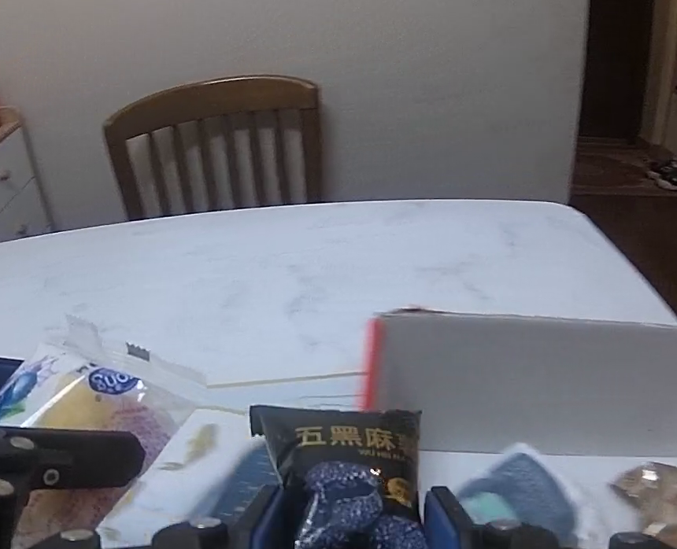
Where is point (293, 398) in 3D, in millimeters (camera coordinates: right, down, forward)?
(-34, 91, 425)

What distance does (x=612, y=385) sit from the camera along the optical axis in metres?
0.321

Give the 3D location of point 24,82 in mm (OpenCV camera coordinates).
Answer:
(-714, -462, 1157)

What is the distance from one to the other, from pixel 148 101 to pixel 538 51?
2.756 feet

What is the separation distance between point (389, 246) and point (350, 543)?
1.605 feet

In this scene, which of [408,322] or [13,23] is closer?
[408,322]

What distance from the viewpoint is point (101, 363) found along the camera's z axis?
174mm

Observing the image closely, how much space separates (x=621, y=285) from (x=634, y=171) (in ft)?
8.015

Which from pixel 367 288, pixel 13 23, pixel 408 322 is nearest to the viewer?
pixel 408 322

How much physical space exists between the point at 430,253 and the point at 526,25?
0.857 m

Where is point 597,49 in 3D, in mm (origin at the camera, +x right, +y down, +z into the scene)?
(1313, -1215, 2678)

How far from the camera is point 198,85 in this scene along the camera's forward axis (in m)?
1.146

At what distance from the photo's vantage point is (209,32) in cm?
115.2

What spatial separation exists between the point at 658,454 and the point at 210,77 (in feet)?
3.721

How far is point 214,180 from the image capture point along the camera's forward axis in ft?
4.218

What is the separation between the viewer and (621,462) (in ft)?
1.126

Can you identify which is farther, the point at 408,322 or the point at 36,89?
the point at 36,89

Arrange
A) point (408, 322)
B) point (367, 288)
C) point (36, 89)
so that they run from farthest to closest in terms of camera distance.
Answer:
point (36, 89), point (367, 288), point (408, 322)

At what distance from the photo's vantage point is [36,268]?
0.628 m

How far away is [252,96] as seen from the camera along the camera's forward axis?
1.173m

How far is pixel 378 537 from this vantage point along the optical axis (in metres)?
0.123

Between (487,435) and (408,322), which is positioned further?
(487,435)

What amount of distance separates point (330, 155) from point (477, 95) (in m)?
0.359
